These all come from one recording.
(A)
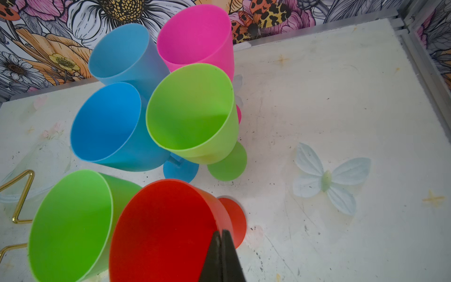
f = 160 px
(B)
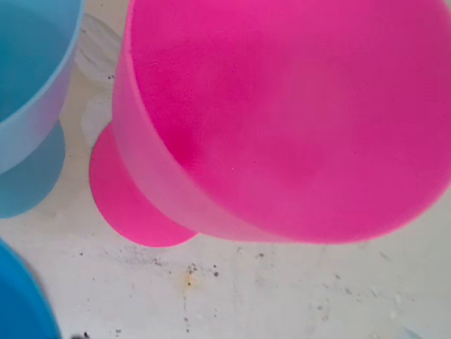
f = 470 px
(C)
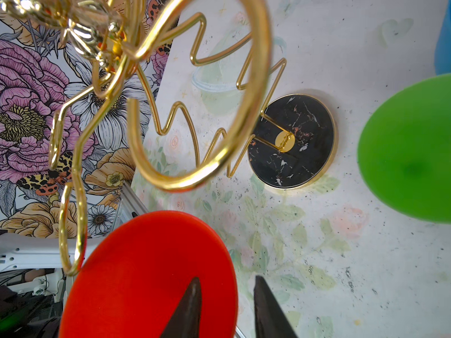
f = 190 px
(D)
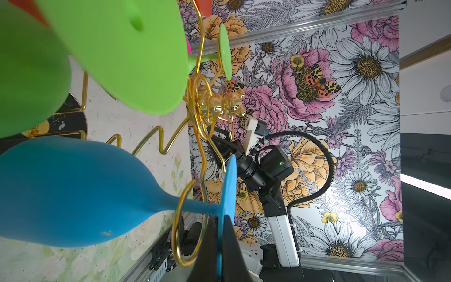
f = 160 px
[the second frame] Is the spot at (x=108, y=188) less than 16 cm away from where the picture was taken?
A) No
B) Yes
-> A
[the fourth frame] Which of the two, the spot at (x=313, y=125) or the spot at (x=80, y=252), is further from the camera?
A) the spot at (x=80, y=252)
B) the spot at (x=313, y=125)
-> B
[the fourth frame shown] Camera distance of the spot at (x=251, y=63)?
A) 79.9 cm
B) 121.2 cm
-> A
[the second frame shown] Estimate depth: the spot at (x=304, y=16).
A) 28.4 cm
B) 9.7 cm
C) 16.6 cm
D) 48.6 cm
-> C
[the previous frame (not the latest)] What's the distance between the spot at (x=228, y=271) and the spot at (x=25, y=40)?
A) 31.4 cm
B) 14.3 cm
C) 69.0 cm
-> C
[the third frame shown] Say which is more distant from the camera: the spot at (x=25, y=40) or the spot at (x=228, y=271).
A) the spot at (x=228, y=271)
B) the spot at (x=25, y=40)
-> B
